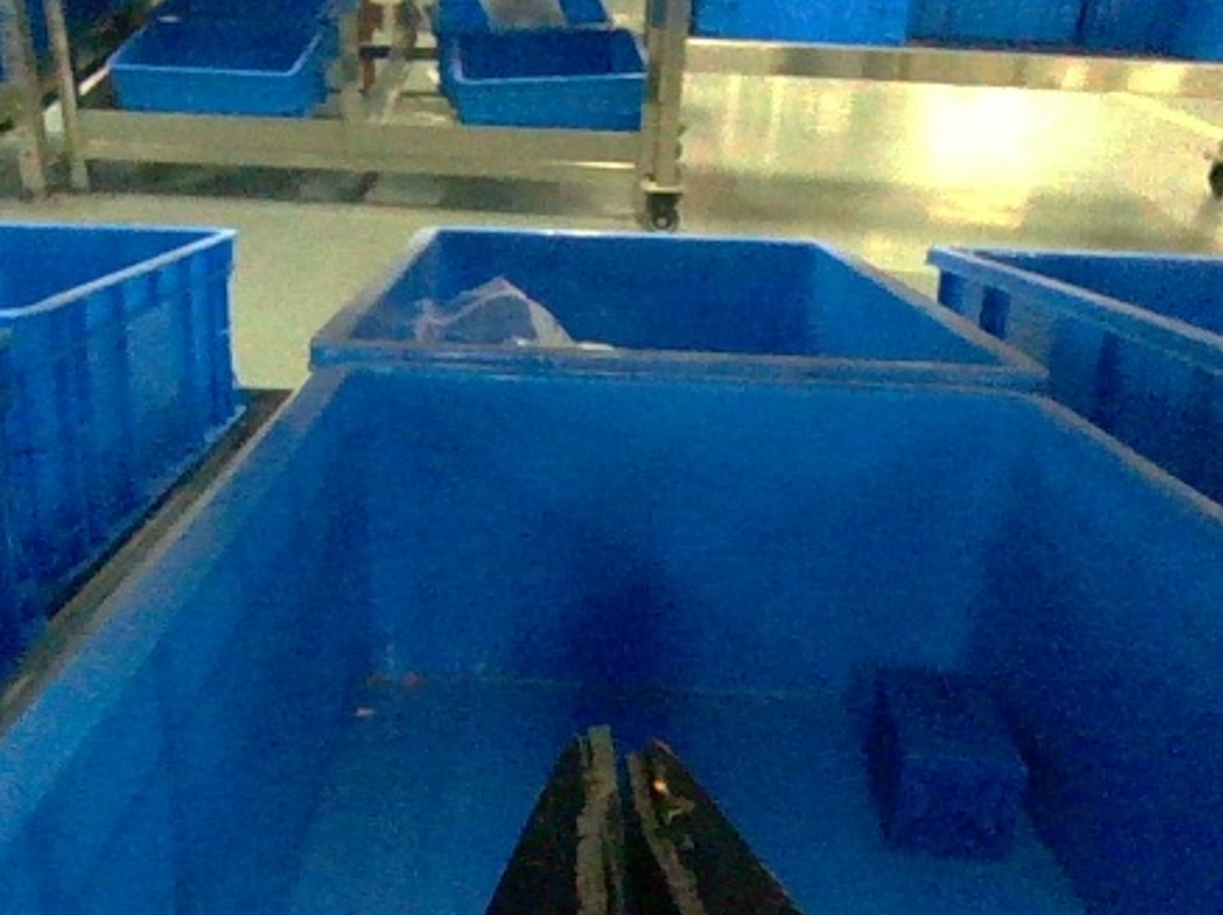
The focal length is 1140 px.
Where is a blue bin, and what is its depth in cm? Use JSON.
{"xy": [899, 337], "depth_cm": 70.5}
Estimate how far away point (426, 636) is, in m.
0.550
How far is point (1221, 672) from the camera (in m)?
0.342
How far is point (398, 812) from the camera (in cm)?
45.9
